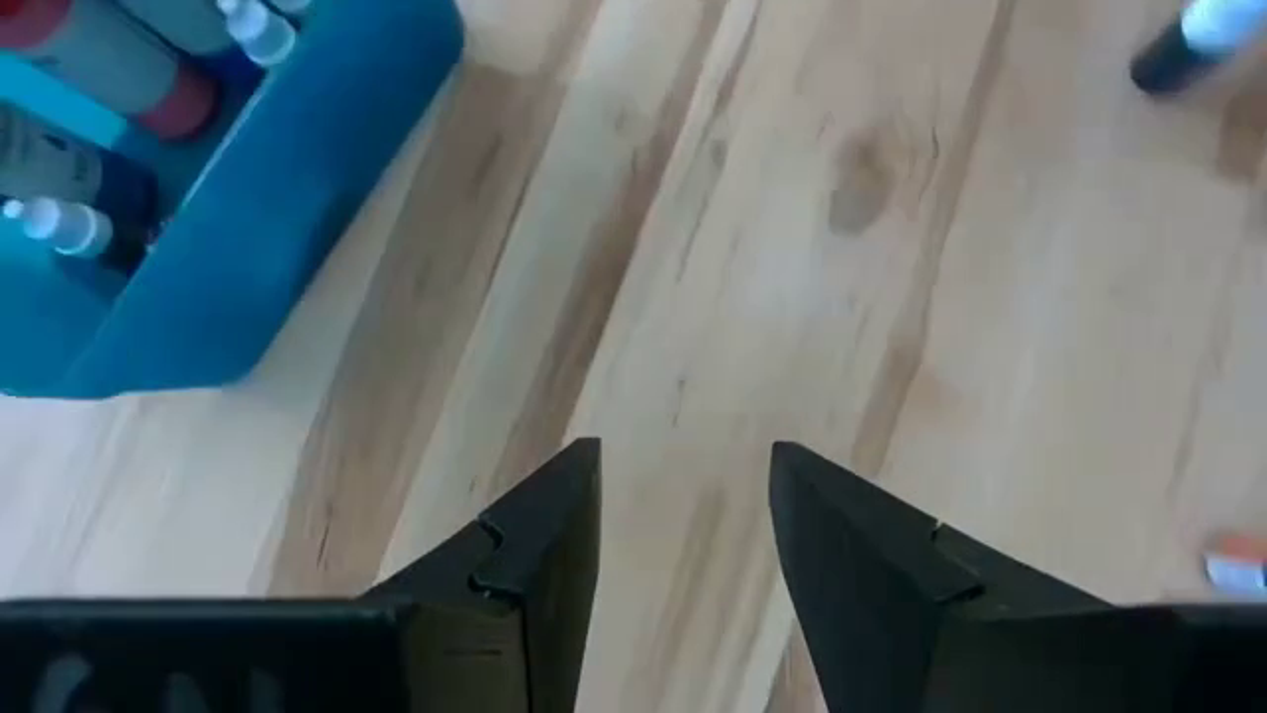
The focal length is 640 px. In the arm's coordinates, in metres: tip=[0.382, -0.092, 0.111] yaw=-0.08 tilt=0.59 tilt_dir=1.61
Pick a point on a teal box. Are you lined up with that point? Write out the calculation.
Teal box: pixel (270, 181)
Where the gripper would land: (698, 495)
Error right in the picture ≈ -0.124 m
Error up in the picture ≈ 0.090 m
Picture right, in the arm's axes = (cos(yaw), sin(yaw)) = (cos(-0.08), sin(-0.08)) = (0.997, -0.080)
Picture up, in the arm's axes = (-sin(yaw), cos(yaw)) = (0.080, 0.997)
Move = error right * picture right + error up * picture up = -0.124 * (0.997, -0.080) + 0.090 * (0.080, 0.997) = (-0.116, 0.100) m
Target = tip + move = (0.382, -0.092) + (-0.116, 0.100) = (0.266, 0.008) m
Distance to move = sqrt((-0.116)^2 + 0.100^2) = 0.153 m
Lined up (within 0.02 m)? 0.153 >= 0.02, so no
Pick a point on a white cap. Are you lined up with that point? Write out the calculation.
White cap: pixel (64, 224)
Where the gripper would land: (698, 495)
Error right in the picture ≈ -0.199 m
Error up in the picture ≈ 0.084 m
Picture right, in the arm's axes = (cos(yaw), sin(yaw)) = (cos(-0.08), sin(-0.08)) = (0.997, -0.080)
Picture up, in the arm's axes = (-sin(yaw), cos(yaw)) = (0.080, 0.997)
Move = error right * picture right + error up * picture up = -0.199 * (0.997, -0.080) + 0.084 * (0.080, 0.997) = (-0.192, 0.100) m
Target = tip + move = (0.382, -0.092) + (-0.192, 0.100) = (0.190, 0.008) m
Distance to move = sqrt((-0.192)^2 + 0.100^2) = 0.216 m
Lined up (within 0.02 m)? 0.216 >= 0.02, so no
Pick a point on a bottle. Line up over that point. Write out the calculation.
Bottle: pixel (76, 38)
Where the gripper would land: (698, 495)
Error right in the picture ≈ -0.186 m
Error up in the picture ≈ 0.137 m
Picture right, in the arm's axes = (cos(yaw), sin(yaw)) = (cos(-0.08), sin(-0.08)) = (0.997, -0.080)
Picture up, in the arm's axes = (-sin(yaw), cos(yaw)) = (0.080, 0.997)
Move = error right * picture right + error up * picture up = -0.186 * (0.997, -0.080) + 0.137 * (0.080, 0.997) = (-0.174, 0.151) m
Target = tip + move = (0.382, -0.092) + (-0.174, 0.151) = (0.208, 0.059) m
Distance to move = sqrt((-0.174)^2 + 0.151^2) = 0.230 m
Lined up before moving (within 0.02 m)? 0.230 >= 0.02, so no
